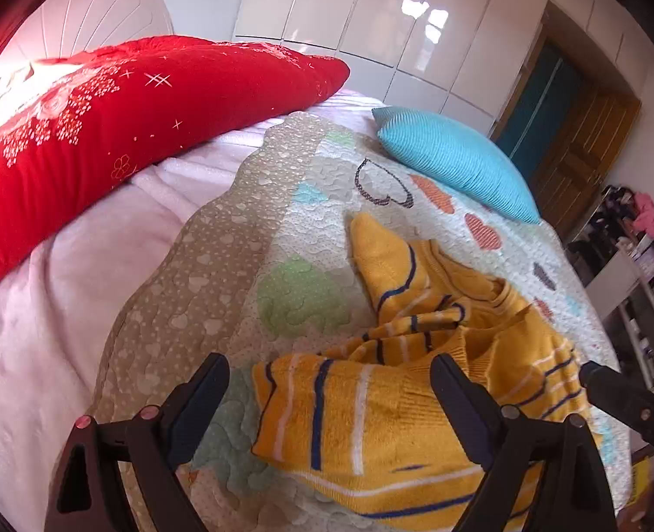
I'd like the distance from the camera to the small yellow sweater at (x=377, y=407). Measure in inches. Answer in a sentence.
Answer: The small yellow sweater at (x=377, y=407) is at a depth of 4.8 in.
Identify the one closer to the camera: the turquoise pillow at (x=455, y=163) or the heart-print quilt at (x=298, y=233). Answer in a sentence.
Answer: Out of the turquoise pillow at (x=455, y=163) and the heart-print quilt at (x=298, y=233), closest to the camera is the heart-print quilt.
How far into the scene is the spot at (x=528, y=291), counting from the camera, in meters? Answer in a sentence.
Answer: The depth of the spot at (x=528, y=291) is 0.360 m.
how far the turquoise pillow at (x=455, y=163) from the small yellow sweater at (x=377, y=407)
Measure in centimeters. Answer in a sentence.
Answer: The turquoise pillow at (x=455, y=163) and the small yellow sweater at (x=377, y=407) are 50.0 cm apart.
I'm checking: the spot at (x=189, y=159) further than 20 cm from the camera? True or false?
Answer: true
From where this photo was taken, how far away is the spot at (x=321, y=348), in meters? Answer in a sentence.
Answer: Along the camera's viewing axis, the spot at (x=321, y=348) is 0.209 m out.
